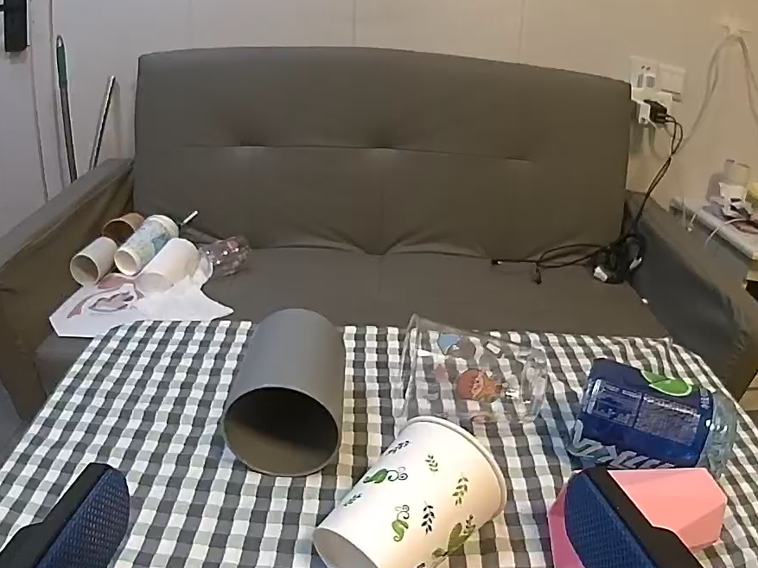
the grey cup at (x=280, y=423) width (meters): 0.07
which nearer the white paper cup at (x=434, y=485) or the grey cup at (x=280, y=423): white paper cup
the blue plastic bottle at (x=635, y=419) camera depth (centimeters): 29
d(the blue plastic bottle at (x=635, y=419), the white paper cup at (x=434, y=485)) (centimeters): 15
